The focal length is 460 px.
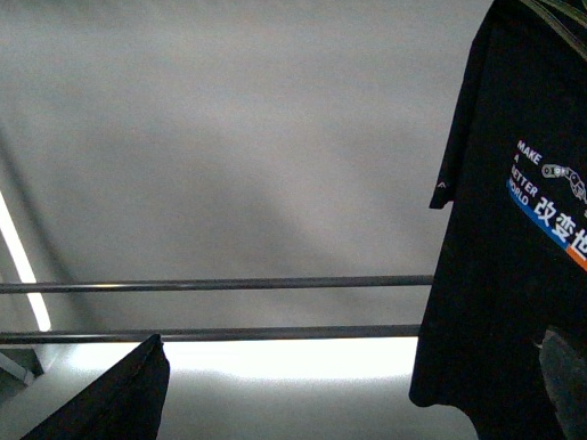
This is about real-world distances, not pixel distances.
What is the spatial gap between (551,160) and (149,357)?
1.906 feet

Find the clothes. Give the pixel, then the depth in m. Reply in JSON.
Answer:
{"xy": [556, 225], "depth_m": 0.549}

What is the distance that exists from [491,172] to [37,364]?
5.979 feet

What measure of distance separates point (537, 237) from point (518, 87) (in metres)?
0.197

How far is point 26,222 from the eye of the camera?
1.497 meters

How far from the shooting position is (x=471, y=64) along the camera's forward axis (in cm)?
63.5

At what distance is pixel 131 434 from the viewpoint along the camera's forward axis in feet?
0.273

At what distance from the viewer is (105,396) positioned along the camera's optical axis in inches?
3.05

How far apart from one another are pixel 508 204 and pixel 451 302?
220mm

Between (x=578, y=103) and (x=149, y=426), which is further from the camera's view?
(x=578, y=103)

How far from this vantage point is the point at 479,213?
682mm

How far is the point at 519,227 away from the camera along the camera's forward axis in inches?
24.30

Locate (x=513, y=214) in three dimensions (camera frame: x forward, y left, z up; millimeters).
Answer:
(622, -306, 7)

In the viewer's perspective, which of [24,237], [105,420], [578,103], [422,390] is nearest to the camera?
[105,420]

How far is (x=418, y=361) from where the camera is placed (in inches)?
34.35

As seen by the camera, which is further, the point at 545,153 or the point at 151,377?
the point at 545,153

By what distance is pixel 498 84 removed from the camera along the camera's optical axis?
1.987ft

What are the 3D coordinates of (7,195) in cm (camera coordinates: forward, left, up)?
(144.0, 89.7, 7.6)
